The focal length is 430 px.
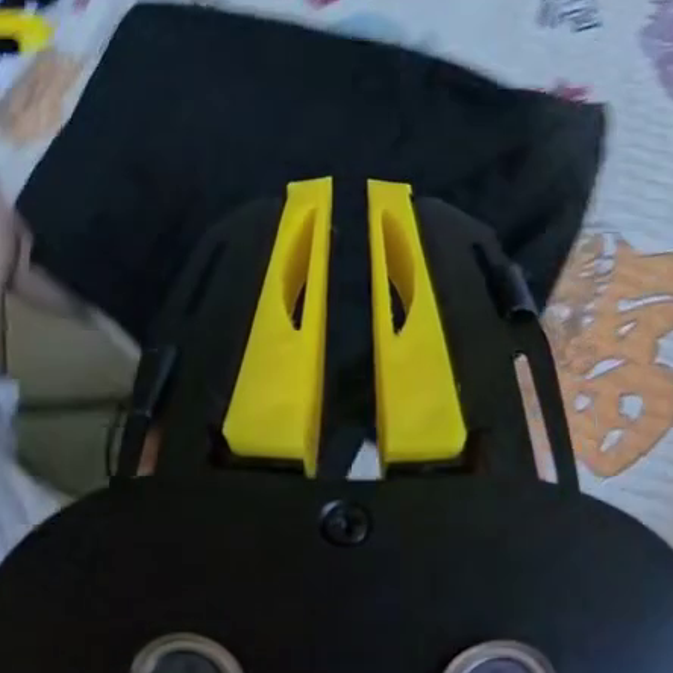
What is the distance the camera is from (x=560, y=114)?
239 millimetres

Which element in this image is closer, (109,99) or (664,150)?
(664,150)

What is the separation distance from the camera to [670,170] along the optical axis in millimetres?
219

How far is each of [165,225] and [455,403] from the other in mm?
301

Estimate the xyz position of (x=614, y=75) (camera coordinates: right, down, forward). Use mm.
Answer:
(207, -173, 228)

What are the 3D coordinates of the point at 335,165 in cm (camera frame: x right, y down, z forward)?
(-0.1, -11.6, 27.7)

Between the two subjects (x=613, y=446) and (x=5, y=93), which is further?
(x=5, y=93)

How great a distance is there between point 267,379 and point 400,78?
27.9 cm

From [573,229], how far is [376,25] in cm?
22.1

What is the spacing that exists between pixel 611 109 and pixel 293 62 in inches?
9.92

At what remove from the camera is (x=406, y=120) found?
26.5 centimetres

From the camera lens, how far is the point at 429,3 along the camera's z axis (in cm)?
26.4

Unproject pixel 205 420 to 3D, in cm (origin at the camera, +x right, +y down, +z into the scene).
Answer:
(-2.1, 1.4, 7.0)

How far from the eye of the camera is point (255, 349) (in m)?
0.077

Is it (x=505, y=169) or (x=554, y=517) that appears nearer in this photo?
(x=554, y=517)

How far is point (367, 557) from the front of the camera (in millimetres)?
53

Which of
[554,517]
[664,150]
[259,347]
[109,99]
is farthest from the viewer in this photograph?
[109,99]

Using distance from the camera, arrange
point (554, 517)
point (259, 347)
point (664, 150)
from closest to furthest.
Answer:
point (554, 517), point (259, 347), point (664, 150)

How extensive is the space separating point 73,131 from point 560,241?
1.491 feet

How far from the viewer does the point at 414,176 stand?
0.858ft

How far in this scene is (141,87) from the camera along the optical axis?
0.334m

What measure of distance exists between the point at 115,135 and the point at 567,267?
0.393 meters

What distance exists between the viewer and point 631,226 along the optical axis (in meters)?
0.228
